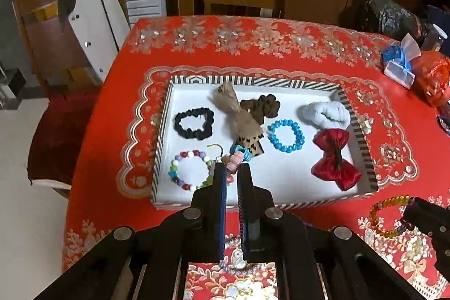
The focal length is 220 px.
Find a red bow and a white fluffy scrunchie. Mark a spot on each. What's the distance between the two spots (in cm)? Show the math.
Red bow: pixel (332, 167), depth ≈ 32.4 cm
White fluffy scrunchie: pixel (330, 115), depth ≈ 35.9 cm
Difference in the image plane ≈ 8.4 cm
Depth difference = 35.9 − 32.4 = 3.5 cm
Total distance = √(difference in the image plane² + depth difference²) = √(8.4² + 3.5²) = 9.1 cm
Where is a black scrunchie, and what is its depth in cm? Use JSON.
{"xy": [199, 134], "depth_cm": 34.2}
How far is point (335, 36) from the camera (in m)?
0.61
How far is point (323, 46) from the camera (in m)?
0.56
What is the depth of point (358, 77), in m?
0.50
